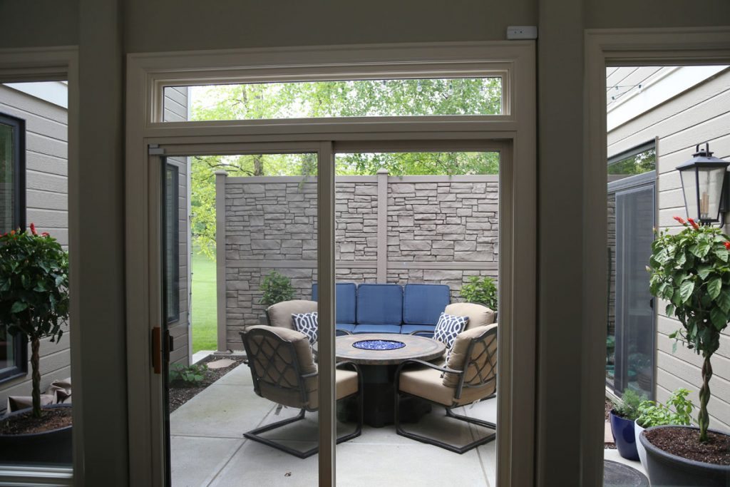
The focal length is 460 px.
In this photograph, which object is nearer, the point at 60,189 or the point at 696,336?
the point at 696,336

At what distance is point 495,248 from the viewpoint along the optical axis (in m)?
5.36

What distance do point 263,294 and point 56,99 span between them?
5.94 feet

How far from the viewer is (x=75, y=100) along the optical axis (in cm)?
226

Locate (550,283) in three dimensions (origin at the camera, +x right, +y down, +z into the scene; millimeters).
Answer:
(822, 177, 2020)

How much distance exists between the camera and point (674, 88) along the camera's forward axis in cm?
241

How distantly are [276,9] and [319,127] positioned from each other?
0.61 metres

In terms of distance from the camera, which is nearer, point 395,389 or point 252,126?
point 252,126

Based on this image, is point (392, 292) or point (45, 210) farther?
point (392, 292)

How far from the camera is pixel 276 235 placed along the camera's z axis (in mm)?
2279

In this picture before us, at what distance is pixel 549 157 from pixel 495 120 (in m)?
0.30

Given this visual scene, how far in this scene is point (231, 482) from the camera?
7.45ft

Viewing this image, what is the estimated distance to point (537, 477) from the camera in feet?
6.79

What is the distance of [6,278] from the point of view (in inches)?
98.1

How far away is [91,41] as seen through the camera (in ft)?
7.28

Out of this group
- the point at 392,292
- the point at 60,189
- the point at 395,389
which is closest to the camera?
the point at 60,189

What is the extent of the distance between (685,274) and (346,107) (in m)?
1.80

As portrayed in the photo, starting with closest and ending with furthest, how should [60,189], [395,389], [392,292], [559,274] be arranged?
1. [559,274]
2. [60,189]
3. [395,389]
4. [392,292]

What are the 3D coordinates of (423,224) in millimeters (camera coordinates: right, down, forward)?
(748, -236, 5801)

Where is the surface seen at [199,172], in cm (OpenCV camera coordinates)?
(-84, -36, 233)

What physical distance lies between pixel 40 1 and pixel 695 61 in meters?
3.18

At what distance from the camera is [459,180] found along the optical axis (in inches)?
125

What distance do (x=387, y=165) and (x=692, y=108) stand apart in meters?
3.02
